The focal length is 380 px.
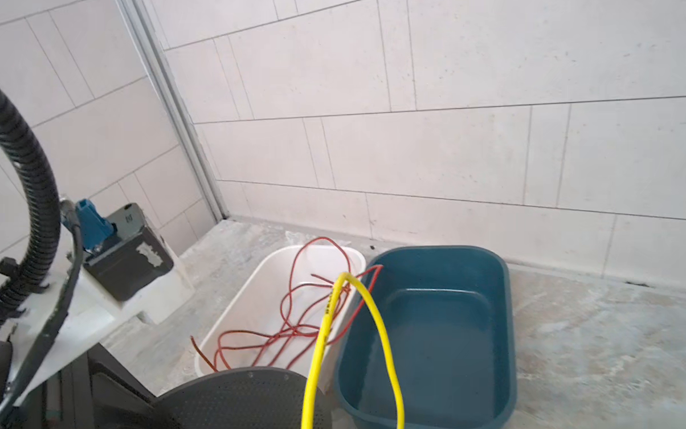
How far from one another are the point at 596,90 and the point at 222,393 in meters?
0.454

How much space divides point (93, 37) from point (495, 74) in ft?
2.133

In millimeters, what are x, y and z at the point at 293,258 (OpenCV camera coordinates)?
(-79, 66, 579)

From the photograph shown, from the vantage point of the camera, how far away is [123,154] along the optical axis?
72.2 cm

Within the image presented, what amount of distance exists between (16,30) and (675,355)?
36.81 inches

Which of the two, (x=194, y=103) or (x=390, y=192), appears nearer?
(x=390, y=192)

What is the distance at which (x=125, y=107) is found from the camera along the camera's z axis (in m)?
0.721

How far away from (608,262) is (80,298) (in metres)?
0.573

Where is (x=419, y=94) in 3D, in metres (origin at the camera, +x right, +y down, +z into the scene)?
(0.095, -0.141, 0.539)

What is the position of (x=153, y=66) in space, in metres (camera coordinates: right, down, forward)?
(-0.368, -0.262, 0.747)

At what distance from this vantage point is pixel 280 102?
667 millimetres

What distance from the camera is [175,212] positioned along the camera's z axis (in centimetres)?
82.0

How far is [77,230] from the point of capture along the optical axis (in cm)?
14.5

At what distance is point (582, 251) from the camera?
0.525 meters

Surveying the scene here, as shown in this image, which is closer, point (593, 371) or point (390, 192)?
point (593, 371)

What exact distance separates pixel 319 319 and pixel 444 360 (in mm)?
174

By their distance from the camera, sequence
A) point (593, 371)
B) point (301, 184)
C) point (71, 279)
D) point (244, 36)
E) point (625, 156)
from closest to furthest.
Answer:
point (71, 279)
point (593, 371)
point (625, 156)
point (244, 36)
point (301, 184)

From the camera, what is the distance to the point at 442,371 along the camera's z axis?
0.423 meters

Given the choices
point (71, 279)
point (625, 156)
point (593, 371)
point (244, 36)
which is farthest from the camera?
point (244, 36)

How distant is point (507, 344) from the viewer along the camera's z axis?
0.366 m

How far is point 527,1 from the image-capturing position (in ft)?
1.434

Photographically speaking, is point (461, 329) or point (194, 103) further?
point (194, 103)

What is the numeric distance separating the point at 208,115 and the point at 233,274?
0.311 meters
